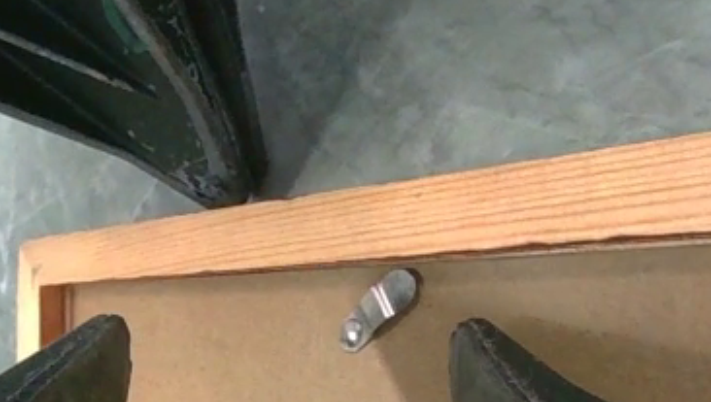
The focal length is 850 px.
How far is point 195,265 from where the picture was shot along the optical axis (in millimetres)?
196

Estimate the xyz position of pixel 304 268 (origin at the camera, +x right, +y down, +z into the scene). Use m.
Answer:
(-0.011, 0.015, 0.184)

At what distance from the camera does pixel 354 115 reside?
19.2 cm

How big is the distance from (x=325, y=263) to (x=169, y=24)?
5.7 cm

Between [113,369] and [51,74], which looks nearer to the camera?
[113,369]

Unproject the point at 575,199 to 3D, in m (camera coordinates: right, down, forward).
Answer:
(0.035, 0.000, 0.134)

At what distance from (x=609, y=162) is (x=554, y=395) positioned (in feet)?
0.14

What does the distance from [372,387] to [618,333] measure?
0.05 metres

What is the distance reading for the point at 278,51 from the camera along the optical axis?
210 millimetres

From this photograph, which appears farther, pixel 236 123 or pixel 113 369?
pixel 236 123

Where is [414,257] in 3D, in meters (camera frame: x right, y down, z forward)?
(0.011, 0.011, 0.160)

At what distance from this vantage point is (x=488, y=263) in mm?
155

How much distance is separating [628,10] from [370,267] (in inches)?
2.71

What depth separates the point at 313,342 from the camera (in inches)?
7.13

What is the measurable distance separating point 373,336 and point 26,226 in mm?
171

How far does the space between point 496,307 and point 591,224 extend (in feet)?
0.10

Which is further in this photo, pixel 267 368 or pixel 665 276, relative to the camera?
pixel 267 368

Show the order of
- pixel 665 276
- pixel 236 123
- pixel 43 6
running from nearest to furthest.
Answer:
pixel 665 276 < pixel 43 6 < pixel 236 123

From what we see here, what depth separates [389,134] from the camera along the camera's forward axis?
184mm

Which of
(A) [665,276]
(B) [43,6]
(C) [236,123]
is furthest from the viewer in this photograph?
(C) [236,123]

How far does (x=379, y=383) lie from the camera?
0.17 m

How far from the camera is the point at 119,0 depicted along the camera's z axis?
154 millimetres

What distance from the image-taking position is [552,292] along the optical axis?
0.15m
